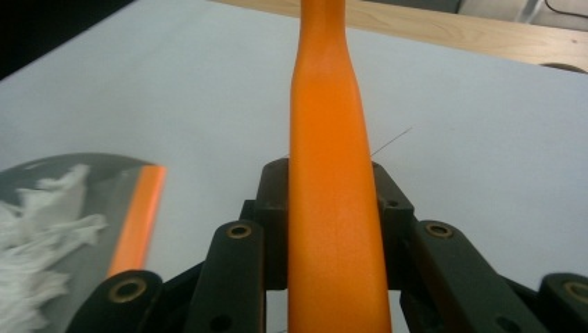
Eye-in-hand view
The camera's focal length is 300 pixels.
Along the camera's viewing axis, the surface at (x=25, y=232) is 20.7cm out.
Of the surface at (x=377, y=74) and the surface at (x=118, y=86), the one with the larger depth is the surface at (x=118, y=86).
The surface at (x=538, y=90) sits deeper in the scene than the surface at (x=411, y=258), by 16.1cm.
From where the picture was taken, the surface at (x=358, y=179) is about 8.0cm away.
